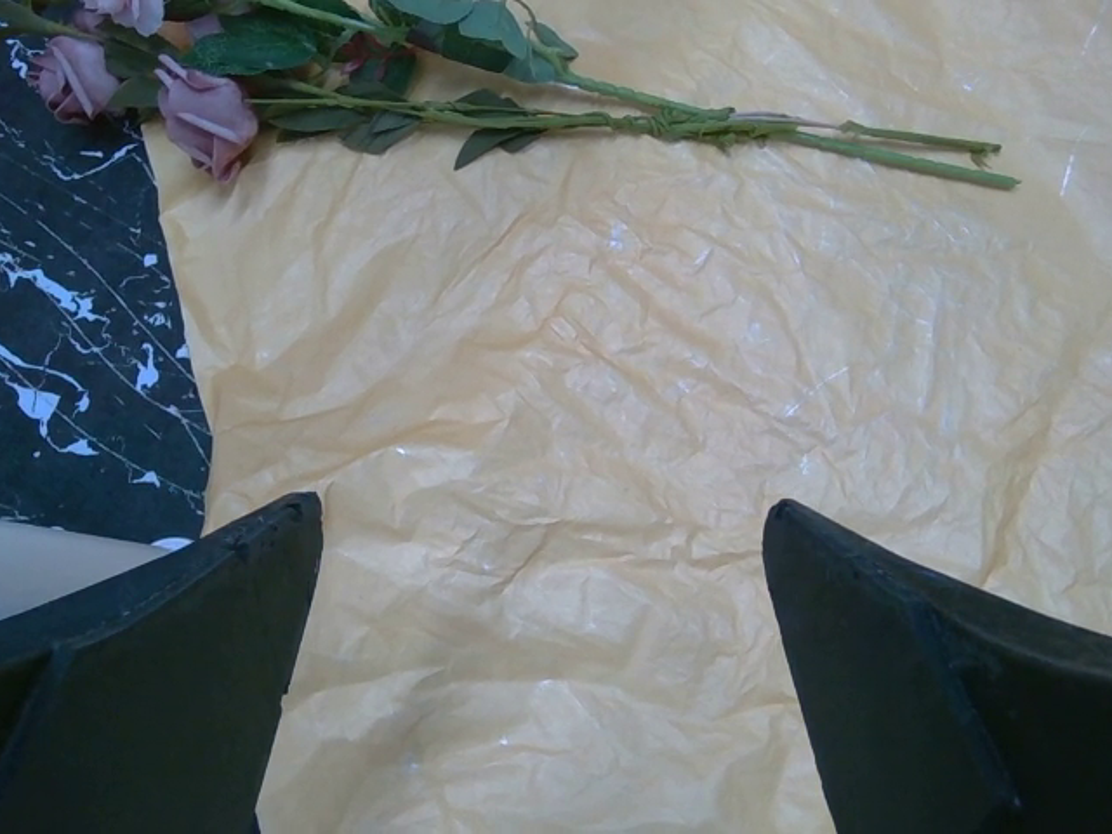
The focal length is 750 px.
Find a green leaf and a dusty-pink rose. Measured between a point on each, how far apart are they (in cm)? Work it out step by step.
Green leaf: at (259, 44), depth ≈ 33.2 cm
Dusty-pink rose: at (204, 103), depth ≈ 31.3 cm
Difference across the image ≈ 3.8 cm
Depth difference = 33.2 - 31.3 = 1.9 cm
Straight-line distance = √(difference across the image² + depth difference²) = √(3.8² + 1.9²) = 4.2 cm
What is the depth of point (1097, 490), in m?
0.33
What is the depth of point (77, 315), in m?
0.34
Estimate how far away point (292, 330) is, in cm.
33.6
